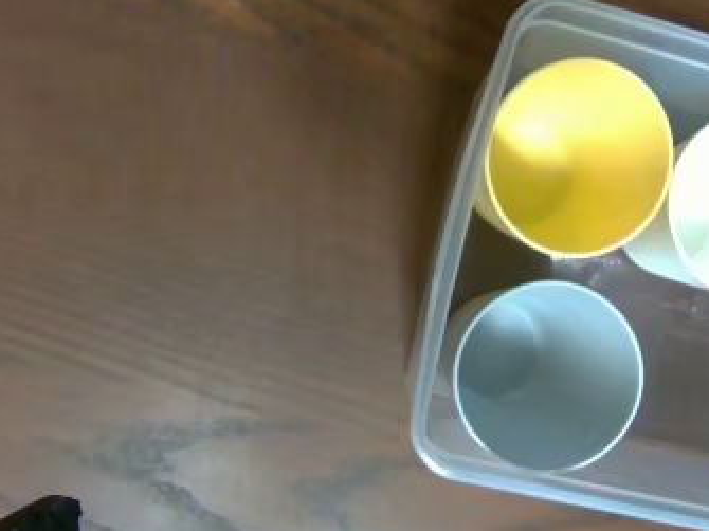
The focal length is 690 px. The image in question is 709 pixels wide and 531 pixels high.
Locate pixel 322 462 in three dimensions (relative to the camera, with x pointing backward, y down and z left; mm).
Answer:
(-345, 99, 16)

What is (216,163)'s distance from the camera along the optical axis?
340mm

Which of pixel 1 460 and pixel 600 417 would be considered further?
pixel 1 460

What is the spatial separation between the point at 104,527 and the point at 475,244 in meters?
0.230

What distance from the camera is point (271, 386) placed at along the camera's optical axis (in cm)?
34.3

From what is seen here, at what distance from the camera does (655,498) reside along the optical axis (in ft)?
0.863

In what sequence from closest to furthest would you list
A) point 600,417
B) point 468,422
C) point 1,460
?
point 468,422 → point 600,417 → point 1,460

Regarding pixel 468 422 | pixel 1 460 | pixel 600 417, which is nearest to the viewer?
pixel 468 422

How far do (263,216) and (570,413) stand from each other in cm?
17.3

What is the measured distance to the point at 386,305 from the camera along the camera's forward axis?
0.346m

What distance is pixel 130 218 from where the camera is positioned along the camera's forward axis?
337mm

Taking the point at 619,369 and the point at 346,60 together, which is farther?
the point at 346,60

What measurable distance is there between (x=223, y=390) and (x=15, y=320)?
0.102 m

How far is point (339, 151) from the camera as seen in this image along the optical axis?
344 mm

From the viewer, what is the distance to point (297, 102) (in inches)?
13.47

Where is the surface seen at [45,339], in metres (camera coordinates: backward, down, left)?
(-0.335, 0.036, 0.146)

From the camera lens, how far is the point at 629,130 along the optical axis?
11.45 inches

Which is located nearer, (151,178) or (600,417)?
(600,417)

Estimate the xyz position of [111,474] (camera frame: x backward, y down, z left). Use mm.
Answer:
(-338, 102, 118)

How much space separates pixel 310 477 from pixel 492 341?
0.115 meters

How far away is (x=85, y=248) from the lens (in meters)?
0.336

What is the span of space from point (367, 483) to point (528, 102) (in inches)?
7.89

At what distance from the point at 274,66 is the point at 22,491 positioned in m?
0.238
